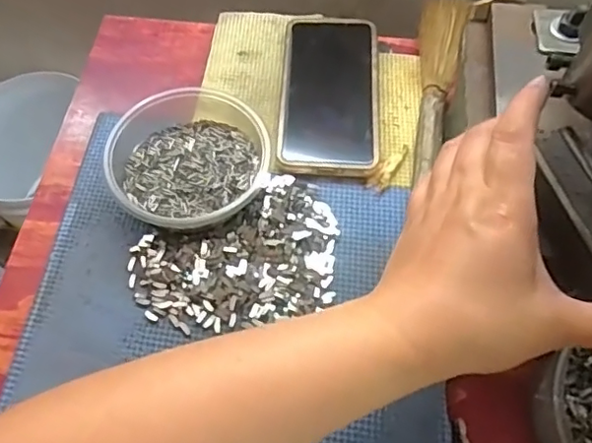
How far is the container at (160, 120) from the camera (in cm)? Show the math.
Edges: (103, 159), (270, 159)
Real size across the line of sight ≈ 12.1 cm
Size in the image = 270 − 103 = 167 px
Focal length ≈ 570 px
Depth = focal length × real size ÷ size in the image = 570 × 12.1 ÷ 167 = 41.3 cm
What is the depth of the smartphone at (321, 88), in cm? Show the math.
Edges: (334, 18), (324, 175)
Real size across the line of sight ≈ 12.5 cm
Size in the image = √((334 − 324)² + (175 − 18)²) = 157 px
Depth = focal length × real size ÷ size in the image = 570 × 12.5 ÷ 157 = 45.4 cm
